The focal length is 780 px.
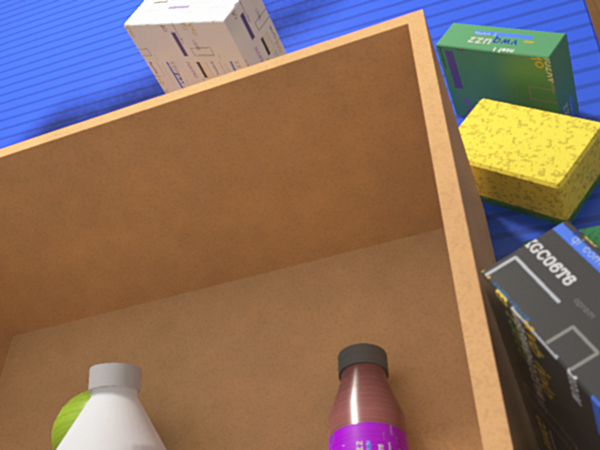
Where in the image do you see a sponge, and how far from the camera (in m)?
(534, 159), 0.510 m

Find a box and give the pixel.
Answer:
(508, 68)

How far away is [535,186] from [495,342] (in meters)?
0.223

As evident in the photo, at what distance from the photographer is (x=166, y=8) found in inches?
20.65

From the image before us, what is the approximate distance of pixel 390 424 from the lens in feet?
1.388

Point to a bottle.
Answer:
(366, 403)

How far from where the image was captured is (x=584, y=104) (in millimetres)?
584

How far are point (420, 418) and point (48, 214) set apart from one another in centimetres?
28.5

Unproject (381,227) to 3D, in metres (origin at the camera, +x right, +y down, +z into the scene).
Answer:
(0.057, 0.002, 0.550)

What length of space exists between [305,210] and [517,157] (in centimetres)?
14.5

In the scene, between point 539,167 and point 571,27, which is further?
point 571,27

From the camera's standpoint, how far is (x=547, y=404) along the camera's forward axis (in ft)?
1.008

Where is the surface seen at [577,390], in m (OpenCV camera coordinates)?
(0.089, 0.053, 0.251)

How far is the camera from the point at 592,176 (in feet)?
1.697

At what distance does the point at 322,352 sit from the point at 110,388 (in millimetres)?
143

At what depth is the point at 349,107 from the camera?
474 millimetres

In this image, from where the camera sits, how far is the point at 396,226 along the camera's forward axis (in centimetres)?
54.9

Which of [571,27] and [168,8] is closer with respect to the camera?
[168,8]

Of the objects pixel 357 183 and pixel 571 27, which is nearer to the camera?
pixel 357 183

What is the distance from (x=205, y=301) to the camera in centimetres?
58.8
